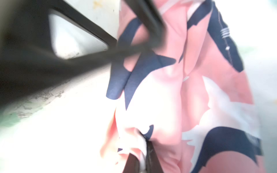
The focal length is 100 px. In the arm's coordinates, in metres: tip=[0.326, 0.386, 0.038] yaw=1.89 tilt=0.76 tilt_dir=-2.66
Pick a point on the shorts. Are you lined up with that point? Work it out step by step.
Shorts: pixel (194, 93)
Going straight down, the gripper lands at: (142, 138)
Offset right in the picture ≈ 0.061 m
Offset up in the picture ≈ 0.047 m
Picture right, in the arm's axes = (cos(yaw), sin(yaw)) = (cos(1.89), sin(1.89)) = (-0.314, 0.949)
Picture up, in the arm's axes = (-sin(yaw), cos(yaw)) = (-0.949, -0.314)
Move = offset right × picture right + offset up × picture up = 0.061 × (-0.314, 0.949) + 0.047 × (-0.949, -0.314) = (-0.064, 0.043) m
New position = tip + move = (0.326, 0.386) + (-0.064, 0.043) = (0.262, 0.429) m
Distance to move = √((-0.064)² + 0.043²) = 0.077 m
Lined up (within 0.02 m)? 0.077 ≥ 0.02, so no
